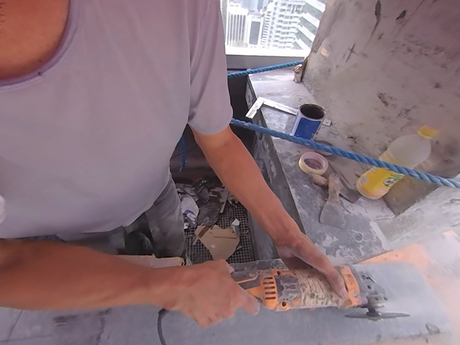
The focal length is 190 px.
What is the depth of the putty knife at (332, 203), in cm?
60.4
